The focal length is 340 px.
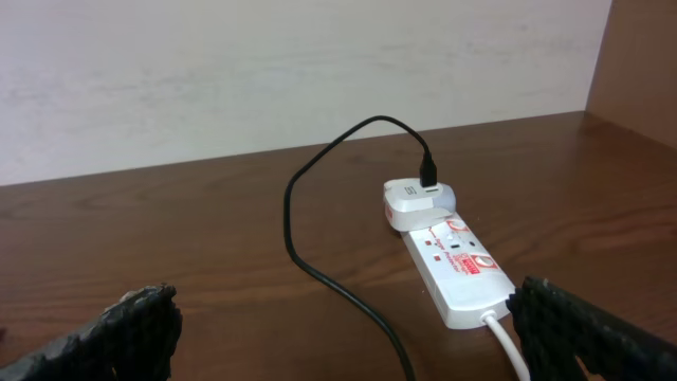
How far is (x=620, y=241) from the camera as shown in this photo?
13.41 inches

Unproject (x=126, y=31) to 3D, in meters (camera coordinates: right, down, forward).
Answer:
(-0.304, -0.230, 0.495)

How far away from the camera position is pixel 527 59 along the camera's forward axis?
57.5cm

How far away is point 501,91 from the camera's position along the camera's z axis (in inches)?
23.56

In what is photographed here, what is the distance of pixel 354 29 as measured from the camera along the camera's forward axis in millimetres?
526

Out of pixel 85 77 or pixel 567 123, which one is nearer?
pixel 85 77

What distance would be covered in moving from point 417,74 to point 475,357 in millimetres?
447

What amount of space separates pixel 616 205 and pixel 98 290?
57.4 cm

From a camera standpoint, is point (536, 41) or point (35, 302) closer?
point (35, 302)

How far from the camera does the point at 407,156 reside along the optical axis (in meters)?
0.542

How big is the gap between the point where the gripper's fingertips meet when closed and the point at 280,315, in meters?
0.227

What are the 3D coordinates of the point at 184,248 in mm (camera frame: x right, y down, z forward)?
(-175, 69, 397)

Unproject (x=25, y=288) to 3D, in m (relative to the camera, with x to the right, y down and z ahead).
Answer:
(-0.332, 0.107, 0.365)

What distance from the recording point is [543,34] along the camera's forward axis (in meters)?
0.557

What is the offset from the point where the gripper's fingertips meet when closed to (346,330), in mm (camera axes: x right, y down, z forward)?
(10, 83, 189)

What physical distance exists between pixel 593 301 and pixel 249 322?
0.963 feet

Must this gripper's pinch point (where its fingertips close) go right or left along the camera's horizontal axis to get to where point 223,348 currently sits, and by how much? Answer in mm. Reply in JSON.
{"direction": "left", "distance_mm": 91}

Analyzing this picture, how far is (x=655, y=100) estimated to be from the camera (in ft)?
1.637

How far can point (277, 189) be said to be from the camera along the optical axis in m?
0.491

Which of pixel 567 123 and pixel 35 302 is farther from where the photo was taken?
pixel 567 123

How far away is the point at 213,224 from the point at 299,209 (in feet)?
0.362

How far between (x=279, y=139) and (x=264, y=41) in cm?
15.9

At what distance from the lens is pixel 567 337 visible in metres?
0.071

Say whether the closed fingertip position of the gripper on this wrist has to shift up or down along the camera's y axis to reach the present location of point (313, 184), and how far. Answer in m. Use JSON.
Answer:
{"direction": "up", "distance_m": 0.041}

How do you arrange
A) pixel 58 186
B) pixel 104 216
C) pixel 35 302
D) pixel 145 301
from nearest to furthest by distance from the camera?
pixel 145 301 → pixel 35 302 → pixel 104 216 → pixel 58 186

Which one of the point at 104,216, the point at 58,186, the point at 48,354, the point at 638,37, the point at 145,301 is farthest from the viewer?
the point at 58,186

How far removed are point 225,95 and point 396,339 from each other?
0.451m
